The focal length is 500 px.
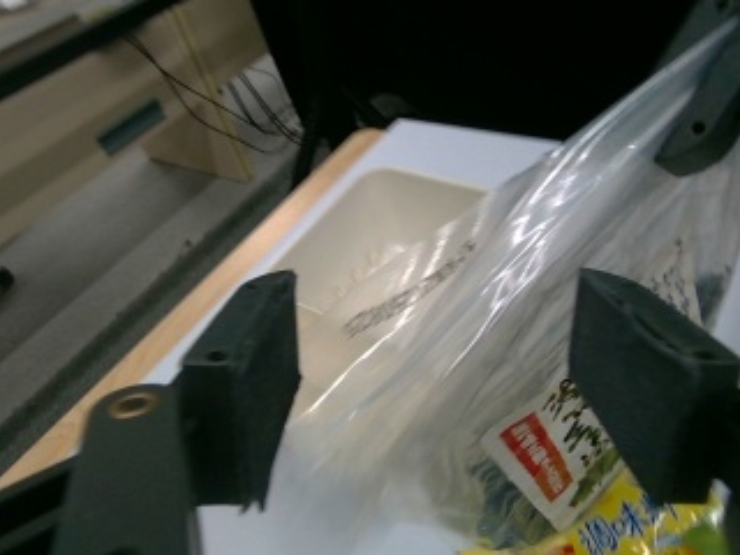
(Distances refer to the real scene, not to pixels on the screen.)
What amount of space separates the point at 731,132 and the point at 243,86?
74.44 inches

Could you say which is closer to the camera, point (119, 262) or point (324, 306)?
point (324, 306)

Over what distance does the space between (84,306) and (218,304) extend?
1229mm

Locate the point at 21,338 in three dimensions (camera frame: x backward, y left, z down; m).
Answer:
(-1.461, 0.998, 0.176)

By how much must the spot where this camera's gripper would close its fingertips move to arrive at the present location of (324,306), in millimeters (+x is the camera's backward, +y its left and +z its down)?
(-323, 52, 18)

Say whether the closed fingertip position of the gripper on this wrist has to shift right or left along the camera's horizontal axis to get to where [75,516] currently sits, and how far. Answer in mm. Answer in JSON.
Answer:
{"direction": "left", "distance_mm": 42}

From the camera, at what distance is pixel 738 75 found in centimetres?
12.2

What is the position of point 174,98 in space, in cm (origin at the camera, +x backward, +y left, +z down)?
(-149.2, 57.5, -52.9)

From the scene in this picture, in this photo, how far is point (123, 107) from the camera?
1379 mm

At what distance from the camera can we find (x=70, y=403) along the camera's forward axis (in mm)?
1264

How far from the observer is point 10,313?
1553 mm

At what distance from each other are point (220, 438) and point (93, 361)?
1471 millimetres

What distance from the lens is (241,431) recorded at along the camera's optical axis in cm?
7.2

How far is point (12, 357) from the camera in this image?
141.9cm

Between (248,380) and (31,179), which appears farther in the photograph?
(31,179)

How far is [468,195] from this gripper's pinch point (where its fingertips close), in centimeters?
30.7

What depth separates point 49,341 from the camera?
1.43 meters

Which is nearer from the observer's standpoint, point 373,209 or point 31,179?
point 373,209

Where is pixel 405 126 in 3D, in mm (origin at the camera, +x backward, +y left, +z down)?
(-652, -47, -197)

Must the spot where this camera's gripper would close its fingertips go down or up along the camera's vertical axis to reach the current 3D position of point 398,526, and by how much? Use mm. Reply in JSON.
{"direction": "down", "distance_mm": 152}

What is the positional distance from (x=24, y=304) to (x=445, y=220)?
1.61m

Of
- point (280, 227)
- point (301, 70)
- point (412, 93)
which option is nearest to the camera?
point (280, 227)

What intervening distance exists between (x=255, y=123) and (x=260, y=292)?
1.94 m

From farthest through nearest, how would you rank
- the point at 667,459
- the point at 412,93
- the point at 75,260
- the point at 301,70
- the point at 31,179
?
the point at 75,260 > the point at 412,93 > the point at 301,70 > the point at 31,179 > the point at 667,459

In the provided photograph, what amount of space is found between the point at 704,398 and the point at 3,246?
7.282ft

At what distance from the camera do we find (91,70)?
1278mm

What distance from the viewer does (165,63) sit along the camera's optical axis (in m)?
1.44
